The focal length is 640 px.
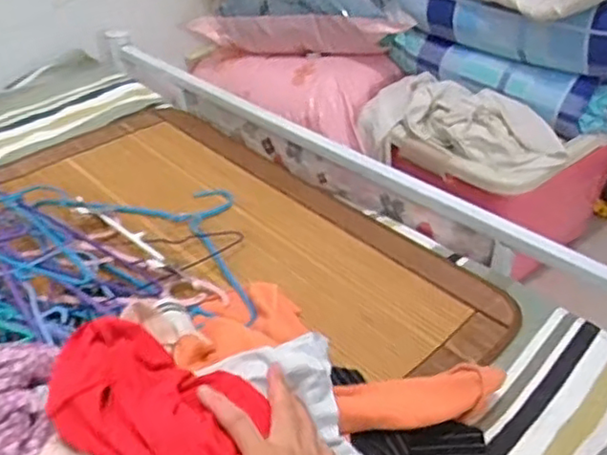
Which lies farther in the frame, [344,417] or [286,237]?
[286,237]

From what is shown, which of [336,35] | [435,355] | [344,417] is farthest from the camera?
[336,35]

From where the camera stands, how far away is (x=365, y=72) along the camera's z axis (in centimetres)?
149.6

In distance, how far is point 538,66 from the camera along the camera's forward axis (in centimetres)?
127.3

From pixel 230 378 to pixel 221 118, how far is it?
794 mm

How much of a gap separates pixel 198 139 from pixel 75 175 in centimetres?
22.6

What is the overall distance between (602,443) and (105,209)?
71.8cm

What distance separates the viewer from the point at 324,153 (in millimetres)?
1092

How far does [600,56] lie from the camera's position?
3.958ft

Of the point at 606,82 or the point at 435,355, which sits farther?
the point at 606,82

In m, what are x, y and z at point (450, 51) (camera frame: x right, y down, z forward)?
(0.333, -0.397, 1.424)

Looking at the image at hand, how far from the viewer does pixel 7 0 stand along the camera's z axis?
1.340 m

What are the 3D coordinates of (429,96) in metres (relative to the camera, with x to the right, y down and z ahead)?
(0.264, -0.274, 1.320)

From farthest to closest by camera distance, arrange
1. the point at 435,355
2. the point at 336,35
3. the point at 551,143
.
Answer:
the point at 336,35, the point at 551,143, the point at 435,355

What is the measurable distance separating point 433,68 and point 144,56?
0.649 m

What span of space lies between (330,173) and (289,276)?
0.907 feet

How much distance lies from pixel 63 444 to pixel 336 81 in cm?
107.8

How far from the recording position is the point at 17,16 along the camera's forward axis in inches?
53.55

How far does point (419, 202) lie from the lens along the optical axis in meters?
0.949

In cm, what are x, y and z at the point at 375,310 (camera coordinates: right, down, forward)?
(9.2, 10.5, 81.4)

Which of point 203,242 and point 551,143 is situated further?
point 551,143

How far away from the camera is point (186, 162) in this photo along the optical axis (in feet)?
3.649

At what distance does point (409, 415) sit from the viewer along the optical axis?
23.66 inches
